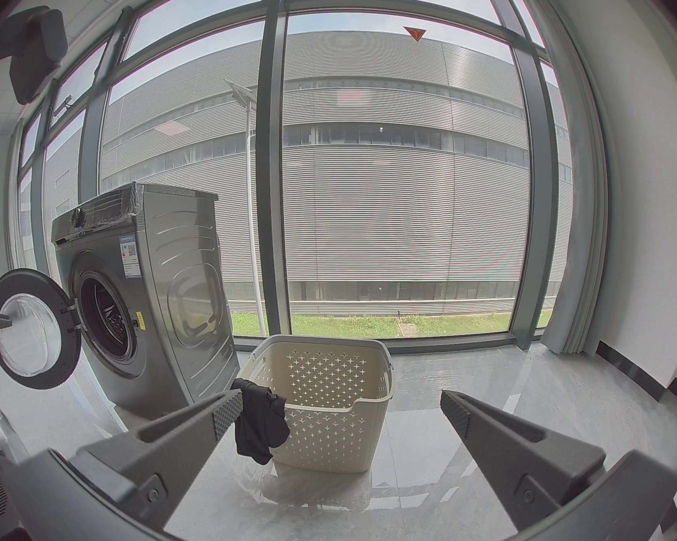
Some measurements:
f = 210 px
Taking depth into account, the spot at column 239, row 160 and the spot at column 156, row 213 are 63.7 centimetres apart.
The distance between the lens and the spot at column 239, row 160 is 94.5 centimetres.
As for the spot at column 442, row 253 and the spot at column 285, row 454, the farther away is the spot at column 442, row 253.
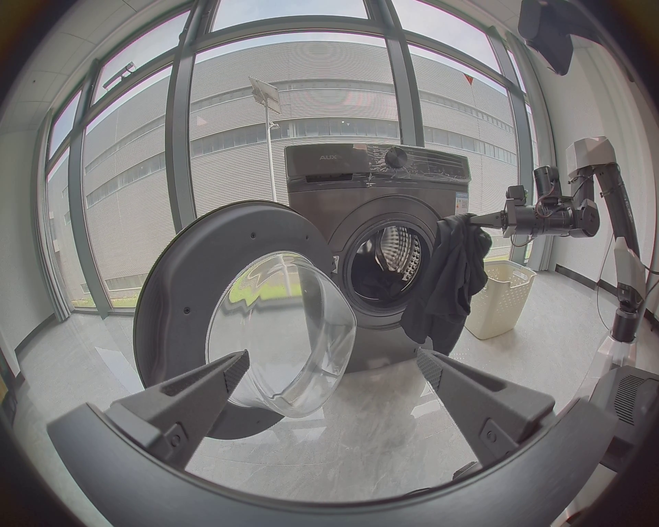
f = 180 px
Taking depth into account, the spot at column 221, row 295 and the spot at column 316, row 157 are 38.6 centimetres apart.
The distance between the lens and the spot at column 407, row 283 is 66.4 centimetres.
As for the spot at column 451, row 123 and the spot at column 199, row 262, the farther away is the spot at column 451, row 123.
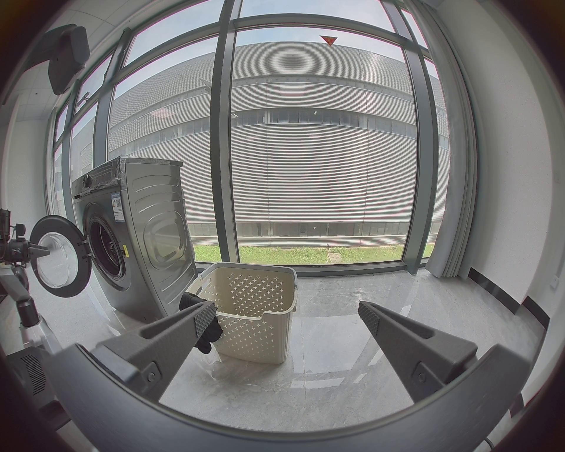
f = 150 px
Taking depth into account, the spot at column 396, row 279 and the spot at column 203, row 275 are 130.7 centimetres apart.
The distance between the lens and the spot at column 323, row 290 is 97.3 centimetres.
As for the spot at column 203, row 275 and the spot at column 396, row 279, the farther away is the spot at column 396, row 279.
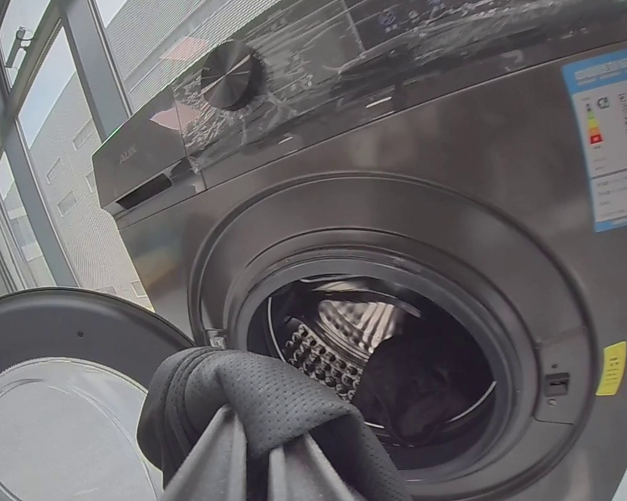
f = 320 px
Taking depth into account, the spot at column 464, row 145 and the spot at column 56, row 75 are 218.0 centimetres apart.
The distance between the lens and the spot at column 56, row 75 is 133.7 centimetres.
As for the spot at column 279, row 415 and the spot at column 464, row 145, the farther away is the spot at column 464, row 145.
